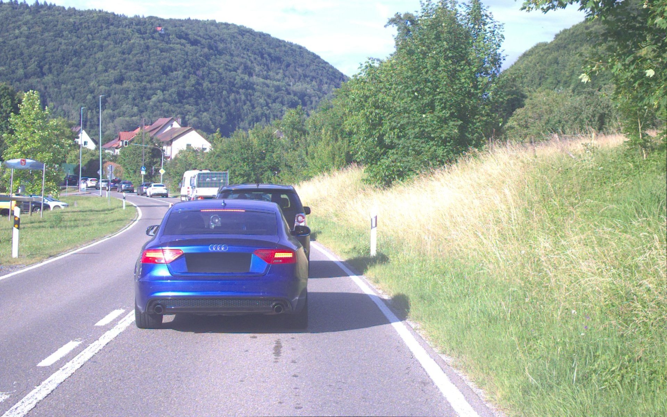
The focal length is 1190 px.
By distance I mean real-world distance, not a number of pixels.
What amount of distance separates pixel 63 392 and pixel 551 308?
5831mm

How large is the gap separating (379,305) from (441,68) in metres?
31.2

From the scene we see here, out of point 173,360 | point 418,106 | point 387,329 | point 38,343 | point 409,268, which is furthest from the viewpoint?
point 418,106

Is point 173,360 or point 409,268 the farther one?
point 409,268

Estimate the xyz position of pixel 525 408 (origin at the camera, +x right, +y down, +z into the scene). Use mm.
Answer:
(1308, 1365, 8015)

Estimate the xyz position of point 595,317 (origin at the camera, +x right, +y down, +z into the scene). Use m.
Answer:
(2.40, 1.03, 10.82)

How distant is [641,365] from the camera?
8582mm

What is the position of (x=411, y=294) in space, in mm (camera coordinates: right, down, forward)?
(1102, 1241, 16409)

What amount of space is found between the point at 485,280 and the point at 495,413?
334 inches

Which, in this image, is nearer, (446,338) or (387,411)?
(387,411)

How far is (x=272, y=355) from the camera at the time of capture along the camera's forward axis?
10959 mm

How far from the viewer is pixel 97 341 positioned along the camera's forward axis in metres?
11.6

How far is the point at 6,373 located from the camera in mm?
9626

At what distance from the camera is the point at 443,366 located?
10387mm

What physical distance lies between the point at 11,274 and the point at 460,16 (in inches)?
1127

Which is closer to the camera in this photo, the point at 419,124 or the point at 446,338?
the point at 446,338

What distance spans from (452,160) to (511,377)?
122ft

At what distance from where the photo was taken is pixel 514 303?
544 inches

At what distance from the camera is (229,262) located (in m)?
11.7

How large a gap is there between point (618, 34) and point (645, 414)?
11807 mm

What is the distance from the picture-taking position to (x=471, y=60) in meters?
46.1

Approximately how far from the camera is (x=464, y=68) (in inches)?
1812

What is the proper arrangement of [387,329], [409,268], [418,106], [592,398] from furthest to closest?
1. [418,106]
2. [409,268]
3. [387,329]
4. [592,398]
